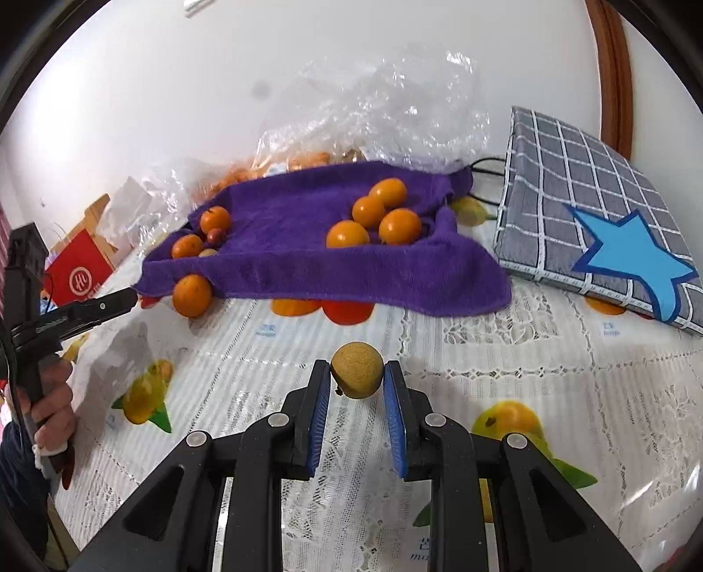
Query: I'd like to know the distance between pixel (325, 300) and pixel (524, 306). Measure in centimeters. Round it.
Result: Close to 14 centimeters.
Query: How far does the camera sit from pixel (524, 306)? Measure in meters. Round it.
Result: Roughly 0.16 meters.
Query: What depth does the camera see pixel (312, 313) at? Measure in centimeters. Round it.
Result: I'd say 19 centimeters.
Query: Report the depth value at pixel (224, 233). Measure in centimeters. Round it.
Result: Close to 30 centimeters.
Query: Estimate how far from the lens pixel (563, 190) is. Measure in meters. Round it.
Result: 0.21 meters or so.
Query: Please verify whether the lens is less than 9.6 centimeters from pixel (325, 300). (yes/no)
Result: no
